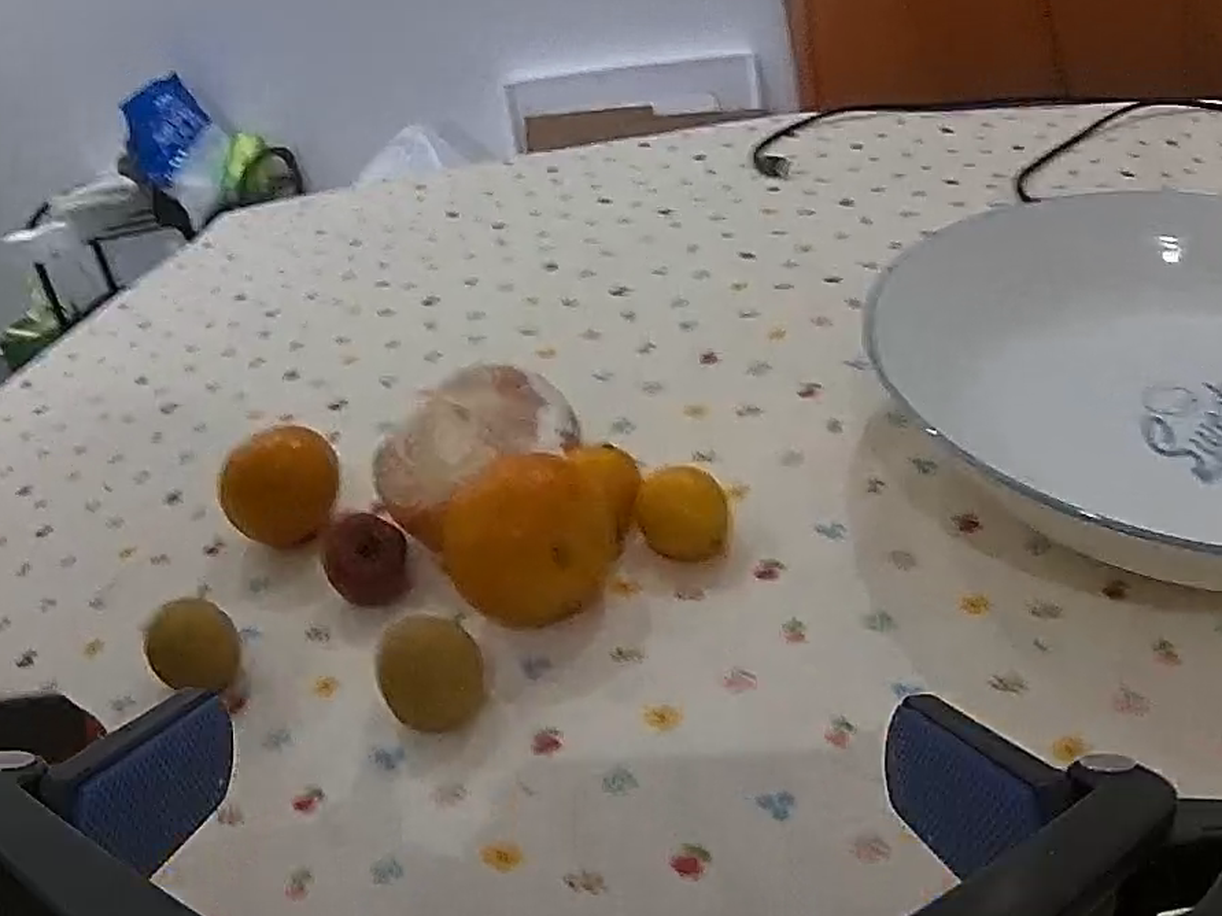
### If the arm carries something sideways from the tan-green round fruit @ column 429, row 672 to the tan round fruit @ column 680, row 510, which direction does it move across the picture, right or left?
right

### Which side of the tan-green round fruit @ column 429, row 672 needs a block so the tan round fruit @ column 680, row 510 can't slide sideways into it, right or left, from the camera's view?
right

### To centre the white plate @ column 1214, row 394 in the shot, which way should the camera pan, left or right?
right

